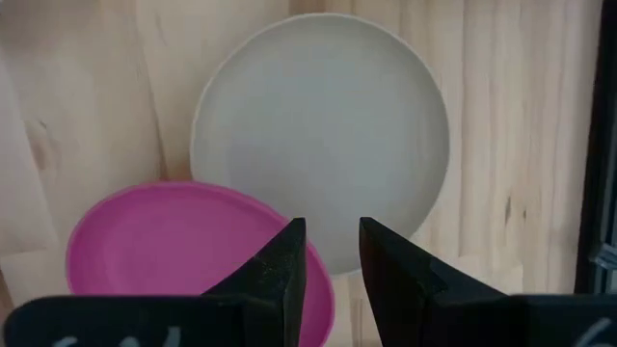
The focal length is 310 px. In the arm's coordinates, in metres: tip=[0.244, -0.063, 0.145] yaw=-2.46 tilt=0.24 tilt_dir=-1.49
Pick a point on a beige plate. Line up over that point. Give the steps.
Beige plate: at (323, 120)
Where the gripper would land: (294, 168)
Offset right in the image ~ 0.024 m
Offset up in the image ~ 0.040 m
Image right, in the arm's axes = (cos(yaw), sin(yaw)) = (cos(-2.46), sin(-2.46)) = (-0.777, -0.630)
Image up, in the arm's axes = (-sin(yaw), cos(yaw)) = (0.630, -0.777)
Move = offset right * image right + offset up * image up = 0.024 * (-0.777, -0.630) + 0.040 * (0.630, -0.777) = (0.007, -0.046) m
New position = tip + move = (0.244, -0.063) + (0.007, -0.046) = (0.251, -0.109) m
Distance to move = sqrt(0.007**2 + (-0.046)**2) = 0.047 m
Lined up already (within 0.02 m)? 0.047 >= 0.02, so no
